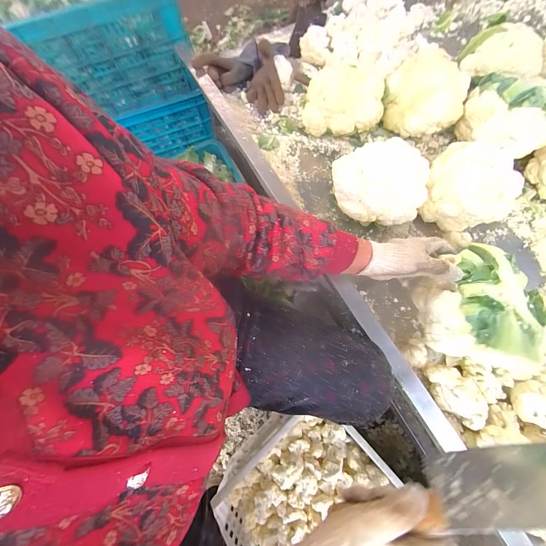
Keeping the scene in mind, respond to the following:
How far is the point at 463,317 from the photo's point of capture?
1.269 ft

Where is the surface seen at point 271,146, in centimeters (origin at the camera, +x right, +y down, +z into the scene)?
(-0.4, -29.6, 61.4)

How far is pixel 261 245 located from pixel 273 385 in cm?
21.9

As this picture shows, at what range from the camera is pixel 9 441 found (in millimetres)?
132

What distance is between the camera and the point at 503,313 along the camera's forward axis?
1.257ft

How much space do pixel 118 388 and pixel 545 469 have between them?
406 millimetres

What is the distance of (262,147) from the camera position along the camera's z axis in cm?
61.5

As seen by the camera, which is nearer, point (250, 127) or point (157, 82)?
point (250, 127)

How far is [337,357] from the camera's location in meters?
0.394

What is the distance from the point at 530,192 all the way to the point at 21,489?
902mm

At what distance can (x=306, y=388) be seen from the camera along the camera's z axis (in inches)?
15.65

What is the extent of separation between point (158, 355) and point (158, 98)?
0.935 meters

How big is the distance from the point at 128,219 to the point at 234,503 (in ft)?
2.457

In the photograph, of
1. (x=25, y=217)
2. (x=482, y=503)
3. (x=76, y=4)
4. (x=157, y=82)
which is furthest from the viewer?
(x=157, y=82)

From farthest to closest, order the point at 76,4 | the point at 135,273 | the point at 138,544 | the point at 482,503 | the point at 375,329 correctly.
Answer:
the point at 76,4
the point at 375,329
the point at 482,503
the point at 138,544
the point at 135,273

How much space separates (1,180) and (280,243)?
0.281 metres

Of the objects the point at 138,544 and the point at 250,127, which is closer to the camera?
the point at 138,544

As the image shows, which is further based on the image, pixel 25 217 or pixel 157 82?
pixel 157 82

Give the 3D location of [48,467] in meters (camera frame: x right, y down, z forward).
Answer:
(-0.119, 0.103, 0.139)

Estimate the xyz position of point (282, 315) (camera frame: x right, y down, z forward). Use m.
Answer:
(0.017, 0.070, 0.439)

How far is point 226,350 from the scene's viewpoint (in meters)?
0.270

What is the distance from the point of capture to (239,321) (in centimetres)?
42.5

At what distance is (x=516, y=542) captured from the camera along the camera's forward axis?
0.360m
